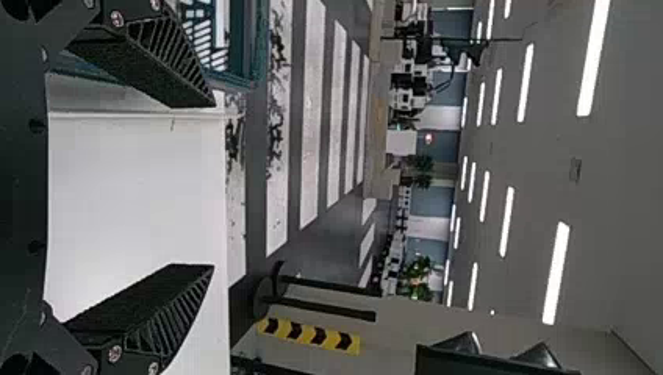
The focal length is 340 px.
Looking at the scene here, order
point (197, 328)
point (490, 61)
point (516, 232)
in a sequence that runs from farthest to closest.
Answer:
point (490, 61) > point (516, 232) > point (197, 328)

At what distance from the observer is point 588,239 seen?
317.3 centimetres

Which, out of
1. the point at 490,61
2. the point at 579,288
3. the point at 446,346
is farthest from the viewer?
the point at 490,61

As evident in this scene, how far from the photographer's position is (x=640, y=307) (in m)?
2.389

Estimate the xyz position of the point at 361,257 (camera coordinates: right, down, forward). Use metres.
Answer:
(0.658, 1.548, 7.378)

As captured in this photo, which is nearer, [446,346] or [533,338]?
[446,346]

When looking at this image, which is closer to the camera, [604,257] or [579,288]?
[604,257]

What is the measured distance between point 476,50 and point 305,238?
14.793ft

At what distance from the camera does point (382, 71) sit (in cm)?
703.8

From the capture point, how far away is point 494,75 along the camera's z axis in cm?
829.4

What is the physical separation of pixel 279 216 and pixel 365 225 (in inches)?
184.55

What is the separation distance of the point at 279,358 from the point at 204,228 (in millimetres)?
2313

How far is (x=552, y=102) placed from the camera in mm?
4384

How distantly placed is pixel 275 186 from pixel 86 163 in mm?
2330

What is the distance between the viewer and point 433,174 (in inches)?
492.65

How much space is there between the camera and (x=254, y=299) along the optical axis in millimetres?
2464

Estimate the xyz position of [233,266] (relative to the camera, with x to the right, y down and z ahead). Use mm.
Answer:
(-631, 520, 2185)

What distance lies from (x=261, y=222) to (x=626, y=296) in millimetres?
2812

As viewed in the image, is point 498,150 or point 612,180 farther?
point 498,150

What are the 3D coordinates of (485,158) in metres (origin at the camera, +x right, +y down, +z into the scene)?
(3.877, -0.691, 8.524)

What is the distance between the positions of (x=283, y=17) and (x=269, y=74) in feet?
1.623

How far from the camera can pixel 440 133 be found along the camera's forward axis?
1236.2 cm

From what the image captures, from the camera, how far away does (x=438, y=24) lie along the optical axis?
1268.6 centimetres
